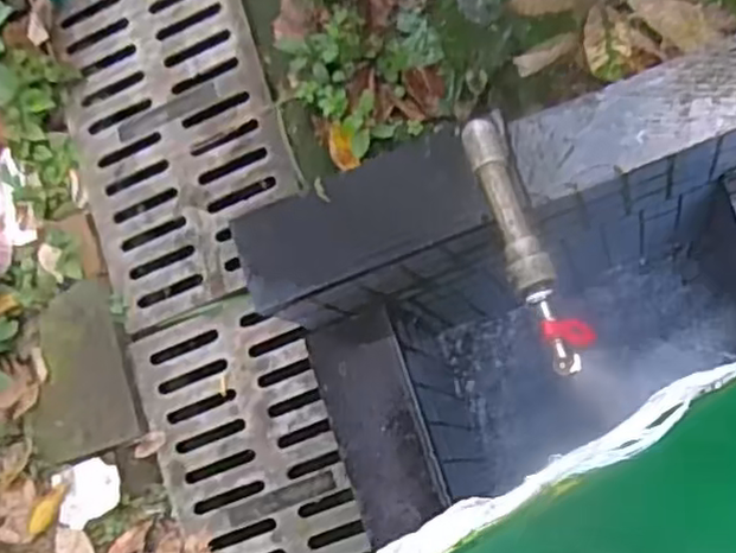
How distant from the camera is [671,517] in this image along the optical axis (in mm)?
483

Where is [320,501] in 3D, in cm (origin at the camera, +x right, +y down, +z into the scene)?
(-7.1, 36.2, 128.4)

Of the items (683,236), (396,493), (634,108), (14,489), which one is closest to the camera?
(634,108)

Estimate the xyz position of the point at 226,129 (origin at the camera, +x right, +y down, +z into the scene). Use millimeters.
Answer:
(-219, -236, 1454)

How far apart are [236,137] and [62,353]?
1.527ft

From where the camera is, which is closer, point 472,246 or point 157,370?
point 472,246

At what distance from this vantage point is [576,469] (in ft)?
1.694

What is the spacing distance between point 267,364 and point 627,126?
0.775 m

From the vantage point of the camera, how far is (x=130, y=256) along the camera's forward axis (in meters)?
1.470

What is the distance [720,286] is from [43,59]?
1233 millimetres

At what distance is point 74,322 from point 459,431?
70.0 cm

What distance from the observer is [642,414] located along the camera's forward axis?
54.4cm

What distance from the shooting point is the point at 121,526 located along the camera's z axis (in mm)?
1393

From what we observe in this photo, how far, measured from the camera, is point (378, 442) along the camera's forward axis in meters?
0.949

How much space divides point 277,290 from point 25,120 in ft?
2.972

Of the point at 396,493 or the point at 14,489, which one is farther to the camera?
the point at 14,489

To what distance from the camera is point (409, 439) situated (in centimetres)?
94.7

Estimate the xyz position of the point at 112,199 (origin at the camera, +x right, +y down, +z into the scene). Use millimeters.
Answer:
(-411, -117, 1491)

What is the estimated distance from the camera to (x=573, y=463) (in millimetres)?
524

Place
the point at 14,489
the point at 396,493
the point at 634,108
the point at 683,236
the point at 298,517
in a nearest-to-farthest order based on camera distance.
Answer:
the point at 634,108
the point at 396,493
the point at 683,236
the point at 298,517
the point at 14,489

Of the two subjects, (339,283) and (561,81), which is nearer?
(339,283)

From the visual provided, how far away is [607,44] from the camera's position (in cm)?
85.0

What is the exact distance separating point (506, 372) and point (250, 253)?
476mm
